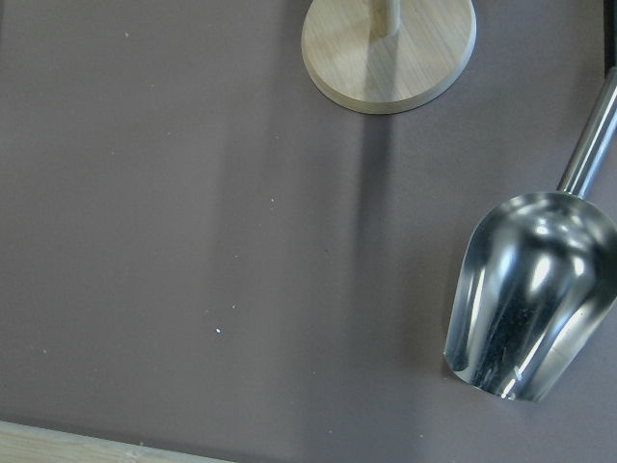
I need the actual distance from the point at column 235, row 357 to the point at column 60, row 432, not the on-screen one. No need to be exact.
6 inches

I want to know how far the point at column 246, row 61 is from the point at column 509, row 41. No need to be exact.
9 inches

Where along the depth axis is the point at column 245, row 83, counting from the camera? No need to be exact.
16 inches

